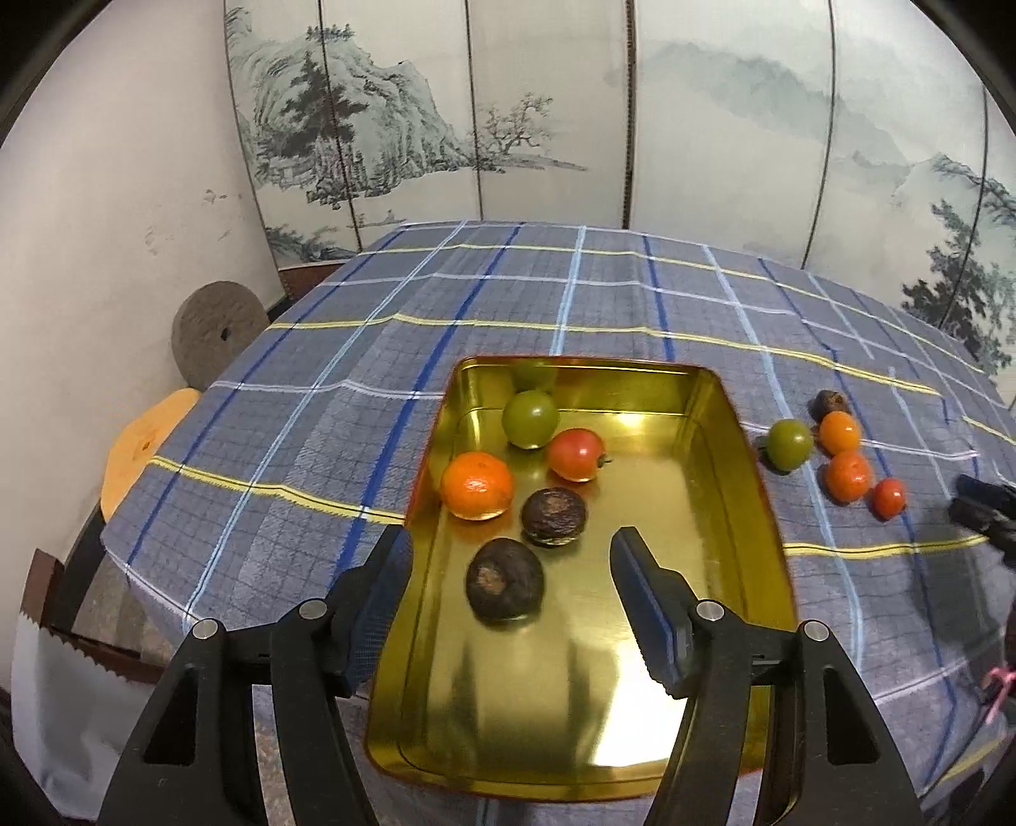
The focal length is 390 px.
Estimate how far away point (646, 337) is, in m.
0.342
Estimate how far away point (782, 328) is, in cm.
36.2
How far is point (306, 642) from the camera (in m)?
0.062
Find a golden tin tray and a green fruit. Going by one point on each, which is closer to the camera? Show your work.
Golden tin tray: at (548, 706), depth ≈ 14.8 cm
Green fruit: at (527, 420), depth ≈ 23.9 cm
Compare the depths: 14.8 < 23.9
Closer: golden tin tray
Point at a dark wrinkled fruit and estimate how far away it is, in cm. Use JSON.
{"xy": [506, 572], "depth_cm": 17.2}
